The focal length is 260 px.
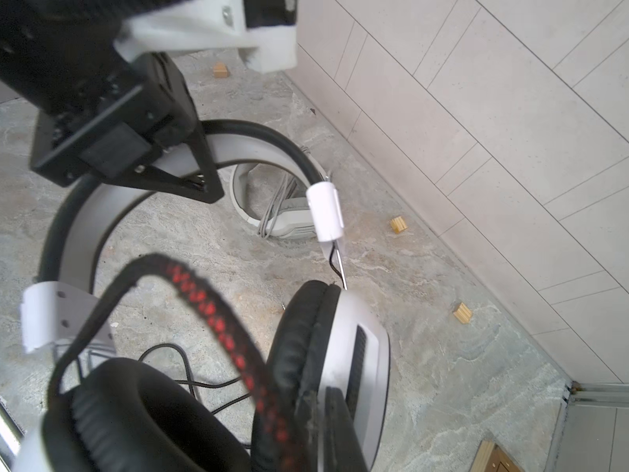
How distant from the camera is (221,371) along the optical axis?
1.286 ft

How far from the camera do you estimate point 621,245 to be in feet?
1.39

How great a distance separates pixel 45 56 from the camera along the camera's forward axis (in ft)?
0.39

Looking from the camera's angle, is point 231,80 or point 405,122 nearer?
point 405,122

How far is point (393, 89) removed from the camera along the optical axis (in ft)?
1.87

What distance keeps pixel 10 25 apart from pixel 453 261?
2.286 ft

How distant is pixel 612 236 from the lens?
42.7cm

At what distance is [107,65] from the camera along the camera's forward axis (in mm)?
130

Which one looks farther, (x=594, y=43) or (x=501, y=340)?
(x=501, y=340)

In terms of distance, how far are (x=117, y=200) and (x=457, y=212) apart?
0.62 meters

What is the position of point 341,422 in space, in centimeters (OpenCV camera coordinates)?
(0.8, 5.0, 7.2)

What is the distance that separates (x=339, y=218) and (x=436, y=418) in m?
0.48

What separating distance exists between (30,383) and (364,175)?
65.3 centimetres

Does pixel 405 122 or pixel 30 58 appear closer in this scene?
pixel 30 58

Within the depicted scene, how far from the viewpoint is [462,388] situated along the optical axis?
488 millimetres

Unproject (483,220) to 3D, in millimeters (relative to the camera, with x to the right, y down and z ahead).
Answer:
(368, -30, 567)

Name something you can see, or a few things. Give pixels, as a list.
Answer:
- black-and-red braided cable [220, 323]
- ear cup [350, 351]

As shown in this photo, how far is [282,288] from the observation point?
47.4 centimetres
